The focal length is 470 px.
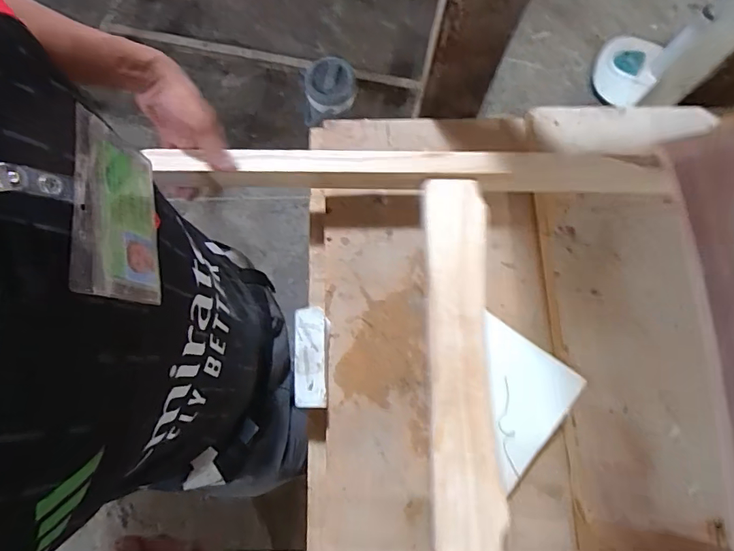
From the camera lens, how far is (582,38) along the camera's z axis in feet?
5.99

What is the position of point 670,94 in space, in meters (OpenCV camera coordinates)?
(0.466, -0.277, 0.716)

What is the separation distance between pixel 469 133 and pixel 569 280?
0.894 ft

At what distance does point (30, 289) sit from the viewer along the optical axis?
22.5cm

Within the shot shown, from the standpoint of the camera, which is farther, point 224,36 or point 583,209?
point 224,36

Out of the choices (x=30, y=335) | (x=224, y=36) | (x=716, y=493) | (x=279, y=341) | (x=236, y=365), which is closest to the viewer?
(x=30, y=335)

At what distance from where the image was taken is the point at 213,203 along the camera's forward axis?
5.169 ft

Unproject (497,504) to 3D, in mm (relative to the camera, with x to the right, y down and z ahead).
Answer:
(142, 249, 509)

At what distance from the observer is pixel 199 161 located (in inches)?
23.02

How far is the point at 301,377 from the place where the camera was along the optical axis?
0.57 metres

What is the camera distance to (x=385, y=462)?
593mm

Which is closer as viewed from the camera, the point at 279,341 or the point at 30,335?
the point at 30,335

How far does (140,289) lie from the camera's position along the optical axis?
28.5 centimetres

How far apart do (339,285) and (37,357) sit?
1.431ft

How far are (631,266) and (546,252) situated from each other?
118mm

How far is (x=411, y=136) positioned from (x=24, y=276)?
0.60m

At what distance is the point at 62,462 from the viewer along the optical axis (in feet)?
0.83

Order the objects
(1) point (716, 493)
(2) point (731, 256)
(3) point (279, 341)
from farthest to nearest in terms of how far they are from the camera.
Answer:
(3) point (279, 341) > (1) point (716, 493) > (2) point (731, 256)

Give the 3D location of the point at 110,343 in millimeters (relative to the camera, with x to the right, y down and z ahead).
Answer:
(-154, 40, 280)

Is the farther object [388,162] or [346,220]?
[346,220]

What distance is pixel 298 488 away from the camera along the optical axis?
54.34 inches

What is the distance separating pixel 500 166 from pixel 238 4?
175.6 centimetres

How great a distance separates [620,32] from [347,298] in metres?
1.81
